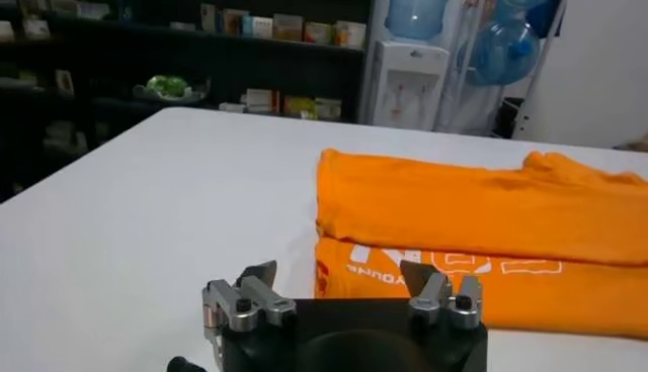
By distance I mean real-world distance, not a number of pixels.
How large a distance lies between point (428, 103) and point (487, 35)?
1.246ft

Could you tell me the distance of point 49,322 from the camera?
208 millimetres

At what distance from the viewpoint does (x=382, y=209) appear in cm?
36.4

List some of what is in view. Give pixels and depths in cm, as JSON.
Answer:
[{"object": "orange t-shirt", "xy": [475, 238], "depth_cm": 33.1}]

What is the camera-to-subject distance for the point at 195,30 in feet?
5.184

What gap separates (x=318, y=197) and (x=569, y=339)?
0.244 meters

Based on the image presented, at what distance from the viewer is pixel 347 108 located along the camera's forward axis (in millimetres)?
1887

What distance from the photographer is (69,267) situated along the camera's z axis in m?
0.250

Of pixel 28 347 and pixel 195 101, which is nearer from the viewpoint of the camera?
pixel 28 347

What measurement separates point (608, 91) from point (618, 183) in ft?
6.168

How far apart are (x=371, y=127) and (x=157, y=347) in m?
0.508

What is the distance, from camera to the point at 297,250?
0.964 ft

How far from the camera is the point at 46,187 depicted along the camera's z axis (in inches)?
13.53

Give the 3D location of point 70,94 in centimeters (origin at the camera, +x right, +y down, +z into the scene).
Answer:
(-134.8, -49.7, 172.7)

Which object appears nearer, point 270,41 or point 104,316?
point 104,316

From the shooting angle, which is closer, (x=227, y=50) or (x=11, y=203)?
(x=11, y=203)

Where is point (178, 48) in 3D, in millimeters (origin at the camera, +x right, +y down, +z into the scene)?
(-811, -771, 1804)

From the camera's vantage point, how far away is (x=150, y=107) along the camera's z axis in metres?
1.658
